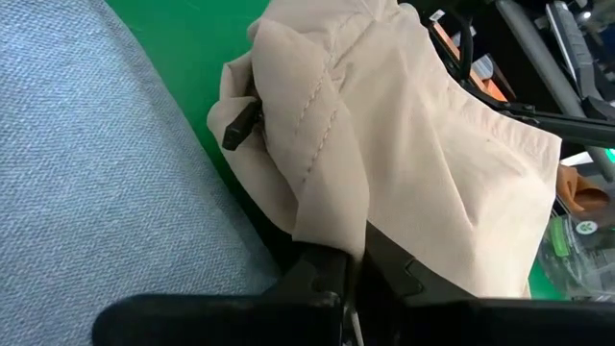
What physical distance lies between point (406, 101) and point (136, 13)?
0.140 meters

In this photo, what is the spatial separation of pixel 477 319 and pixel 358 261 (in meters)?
0.047

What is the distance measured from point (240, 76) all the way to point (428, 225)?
10.9cm

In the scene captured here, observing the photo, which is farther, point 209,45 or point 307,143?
point 209,45

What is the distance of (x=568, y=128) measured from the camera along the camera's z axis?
0.323 meters

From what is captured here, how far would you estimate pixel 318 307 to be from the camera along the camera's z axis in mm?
35

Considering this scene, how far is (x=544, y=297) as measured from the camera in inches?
12.47

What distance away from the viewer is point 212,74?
0.163 meters

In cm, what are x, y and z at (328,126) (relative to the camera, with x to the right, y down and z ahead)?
(0.6, -1.6, 10.0)

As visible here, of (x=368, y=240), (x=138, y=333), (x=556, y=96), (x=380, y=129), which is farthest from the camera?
(x=556, y=96)

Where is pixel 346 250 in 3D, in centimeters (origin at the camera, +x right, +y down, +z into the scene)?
(0.9, 1.9, 8.0)

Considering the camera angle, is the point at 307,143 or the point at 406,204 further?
the point at 406,204

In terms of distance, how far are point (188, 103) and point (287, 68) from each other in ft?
0.212

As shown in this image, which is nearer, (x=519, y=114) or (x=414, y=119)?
(x=414, y=119)

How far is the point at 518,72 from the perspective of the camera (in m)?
0.542

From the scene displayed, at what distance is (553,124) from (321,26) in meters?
0.313

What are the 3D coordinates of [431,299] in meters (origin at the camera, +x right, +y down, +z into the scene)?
(0.021, 0.022, 0.054)

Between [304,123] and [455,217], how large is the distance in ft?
0.314

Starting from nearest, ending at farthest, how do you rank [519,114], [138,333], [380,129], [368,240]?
[138,333], [368,240], [380,129], [519,114]

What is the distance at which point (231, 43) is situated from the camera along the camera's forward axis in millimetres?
179

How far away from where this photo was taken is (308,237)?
9.1cm

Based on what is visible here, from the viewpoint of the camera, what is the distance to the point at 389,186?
0.151 meters

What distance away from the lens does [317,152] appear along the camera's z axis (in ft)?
0.316
